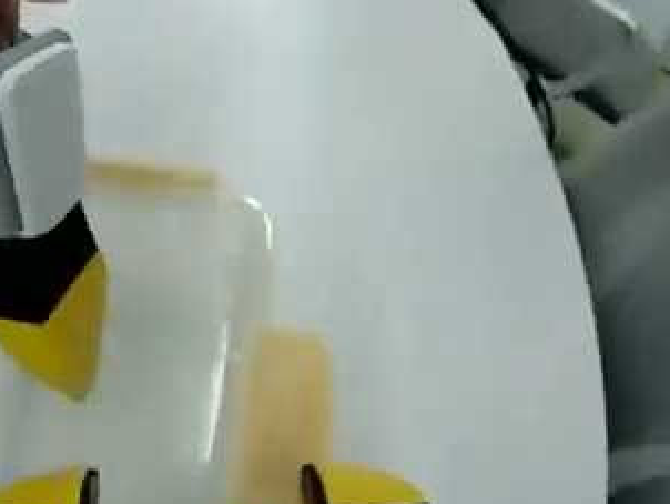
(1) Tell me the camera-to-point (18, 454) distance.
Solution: It's about 169 millimeters away.
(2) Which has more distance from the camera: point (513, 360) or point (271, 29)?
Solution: The farther one is point (271, 29).
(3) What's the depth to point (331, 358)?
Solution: Its depth is about 218 millimeters.
